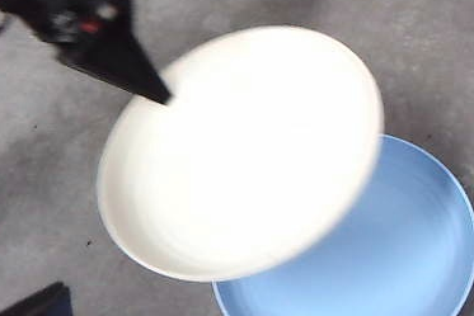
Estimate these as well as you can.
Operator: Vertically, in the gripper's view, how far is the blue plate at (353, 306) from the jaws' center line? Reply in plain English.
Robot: From the hand camera's perspective, the blue plate at (353, 306) is offset from the gripper centerline by 17.6 cm down.
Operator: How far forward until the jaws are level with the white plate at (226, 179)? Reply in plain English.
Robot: The remaining forward travel before the fingers are even with the white plate at (226, 179) is 26.4 cm.
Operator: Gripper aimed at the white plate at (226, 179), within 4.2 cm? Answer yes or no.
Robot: No
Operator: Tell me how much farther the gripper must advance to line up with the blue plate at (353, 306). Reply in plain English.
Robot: In the pointing direction, the distance still to close between the jaws and the blue plate at (353, 306) is 24.5 cm.
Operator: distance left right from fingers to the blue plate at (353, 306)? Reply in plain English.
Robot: Taken left-right from the claw, the blue plate at (353, 306) is located 5.3 cm to the right.
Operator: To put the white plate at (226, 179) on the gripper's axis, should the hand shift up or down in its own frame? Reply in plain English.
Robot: For pointing at the white plate at (226, 179), the required vertical shift in gripper coordinates is down.
